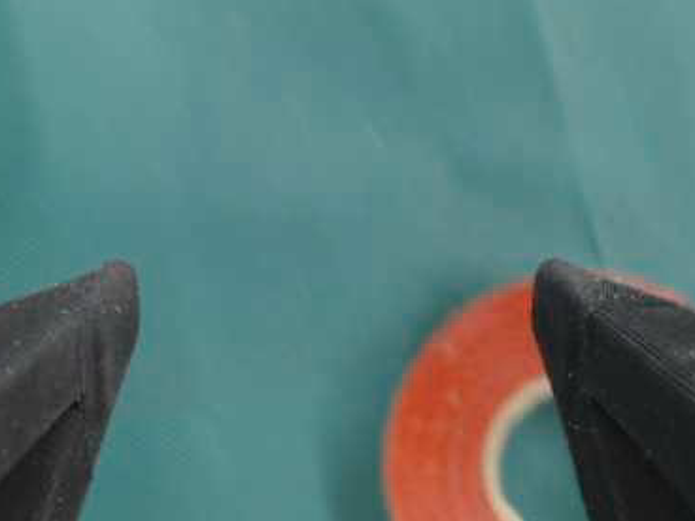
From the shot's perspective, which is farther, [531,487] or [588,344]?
[531,487]

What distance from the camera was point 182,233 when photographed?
0.846ft

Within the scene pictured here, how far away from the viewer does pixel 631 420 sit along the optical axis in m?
0.13

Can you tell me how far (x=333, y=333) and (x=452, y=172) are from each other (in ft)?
0.14

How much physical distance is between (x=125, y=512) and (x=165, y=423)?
0.02 m

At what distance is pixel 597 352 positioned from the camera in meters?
0.14

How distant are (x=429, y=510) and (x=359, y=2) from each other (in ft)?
0.36

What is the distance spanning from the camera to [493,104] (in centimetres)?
25.9

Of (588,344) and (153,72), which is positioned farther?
(153,72)

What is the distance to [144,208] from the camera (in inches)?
10.19

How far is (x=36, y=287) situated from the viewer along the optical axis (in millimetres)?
258

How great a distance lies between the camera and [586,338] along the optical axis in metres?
0.14

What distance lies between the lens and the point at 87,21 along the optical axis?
0.26 metres

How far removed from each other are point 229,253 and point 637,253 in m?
0.09

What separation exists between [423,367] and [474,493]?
0.03 metres

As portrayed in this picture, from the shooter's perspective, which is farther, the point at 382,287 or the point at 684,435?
the point at 382,287

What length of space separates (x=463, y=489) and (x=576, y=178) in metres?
0.07

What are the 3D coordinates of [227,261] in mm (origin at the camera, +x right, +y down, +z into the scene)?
(-26, 0, 257)

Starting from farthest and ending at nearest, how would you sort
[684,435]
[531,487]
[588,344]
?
[531,487], [588,344], [684,435]

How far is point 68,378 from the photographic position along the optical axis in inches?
5.37

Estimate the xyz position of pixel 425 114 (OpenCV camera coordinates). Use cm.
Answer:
(1.7, -3.1, 25.9)

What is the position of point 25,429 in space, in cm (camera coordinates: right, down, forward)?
(-3.3, 1.7, 12.2)

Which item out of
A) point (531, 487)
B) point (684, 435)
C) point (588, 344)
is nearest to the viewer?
point (684, 435)
